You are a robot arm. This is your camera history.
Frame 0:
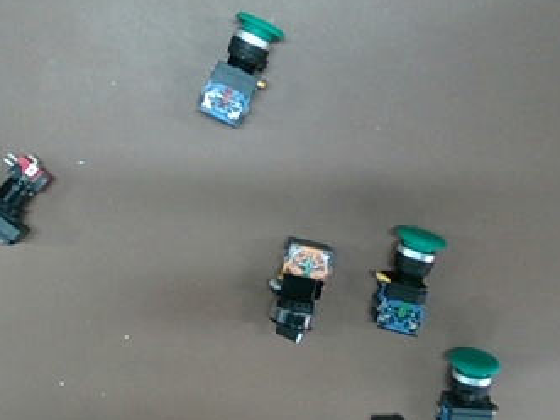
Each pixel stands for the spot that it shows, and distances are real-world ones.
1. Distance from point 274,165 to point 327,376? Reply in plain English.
About 178 mm, straight-line.
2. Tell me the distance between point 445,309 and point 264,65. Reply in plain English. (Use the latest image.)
The distance is about 240 mm.
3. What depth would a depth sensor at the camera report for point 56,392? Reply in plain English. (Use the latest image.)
Its depth is about 527 mm.
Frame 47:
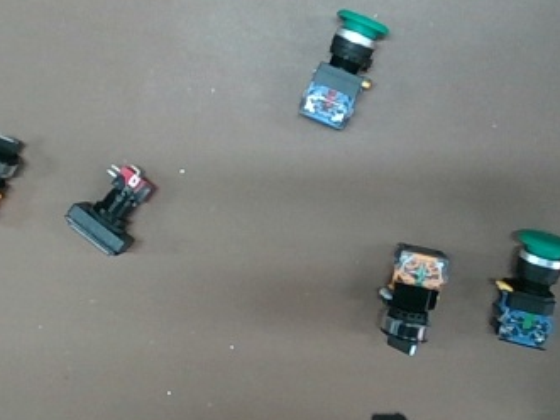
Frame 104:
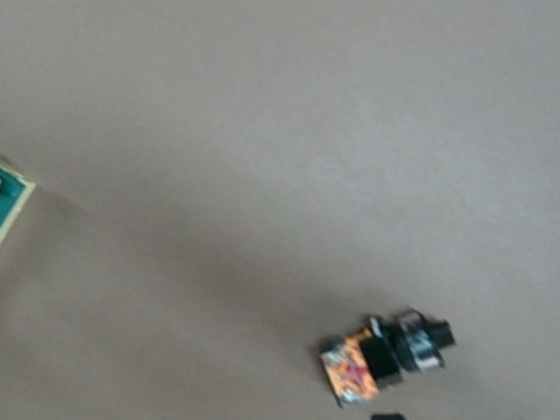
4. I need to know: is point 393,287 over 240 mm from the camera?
Yes
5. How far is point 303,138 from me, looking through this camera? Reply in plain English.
Depth: 413 mm.
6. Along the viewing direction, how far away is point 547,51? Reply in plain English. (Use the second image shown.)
About 468 mm from the camera.
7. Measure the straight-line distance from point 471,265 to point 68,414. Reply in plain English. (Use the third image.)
Best guess: 277 mm.
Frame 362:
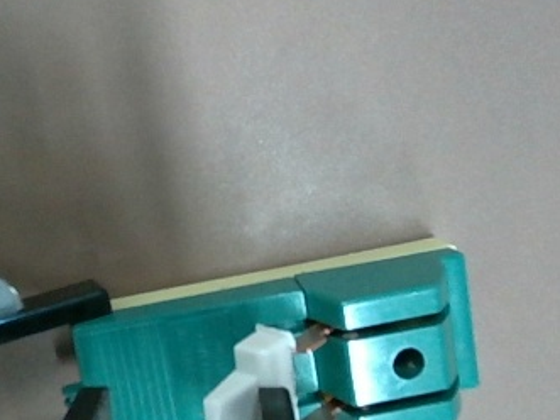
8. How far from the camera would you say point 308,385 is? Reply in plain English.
Approximately 192 mm.
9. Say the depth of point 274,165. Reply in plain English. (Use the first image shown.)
Its depth is about 509 mm.
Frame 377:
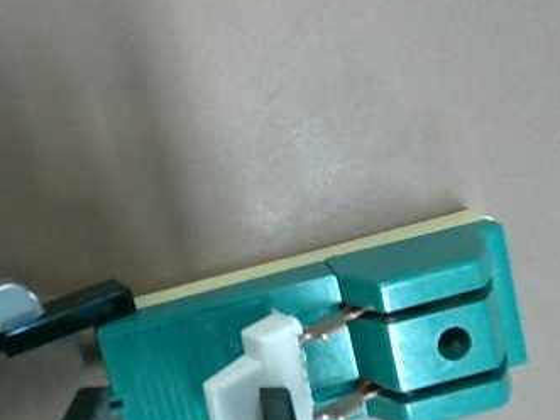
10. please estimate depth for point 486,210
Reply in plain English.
Somewhere near 219 mm.
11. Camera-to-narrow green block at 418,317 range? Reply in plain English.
Its depth is about 170 mm.
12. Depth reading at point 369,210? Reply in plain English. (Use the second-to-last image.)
About 224 mm.
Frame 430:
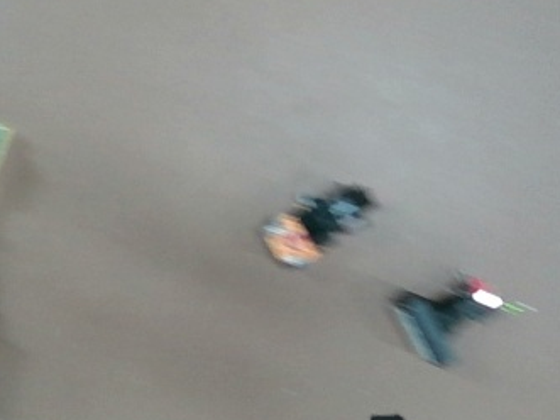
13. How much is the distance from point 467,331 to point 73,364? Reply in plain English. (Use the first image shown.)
They're about 320 mm apart.
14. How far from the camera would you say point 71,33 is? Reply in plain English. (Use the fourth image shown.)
I'd say 202 mm.
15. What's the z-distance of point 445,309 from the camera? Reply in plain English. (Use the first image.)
It's roughly 537 mm from the lens.
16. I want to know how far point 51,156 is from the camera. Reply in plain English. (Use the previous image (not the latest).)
Somewhere near 196 mm.
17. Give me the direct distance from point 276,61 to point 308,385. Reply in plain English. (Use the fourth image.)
Roughly 102 mm in a straight line.
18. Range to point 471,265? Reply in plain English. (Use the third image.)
411 mm or so.
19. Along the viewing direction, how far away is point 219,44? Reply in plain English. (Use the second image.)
It's 485 mm away.
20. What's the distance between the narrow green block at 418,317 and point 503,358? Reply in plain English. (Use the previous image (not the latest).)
Looks like 28 mm.
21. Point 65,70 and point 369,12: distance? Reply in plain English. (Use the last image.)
~231 mm
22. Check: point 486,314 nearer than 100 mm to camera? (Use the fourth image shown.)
No
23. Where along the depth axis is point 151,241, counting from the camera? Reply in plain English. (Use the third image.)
Roughly 419 mm.
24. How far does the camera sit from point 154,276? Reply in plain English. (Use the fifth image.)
Roughly 204 mm from the viewpoint.
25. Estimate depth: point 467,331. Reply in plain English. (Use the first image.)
Roughly 541 mm.
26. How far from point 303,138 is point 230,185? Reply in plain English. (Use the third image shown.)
Looks like 55 mm.
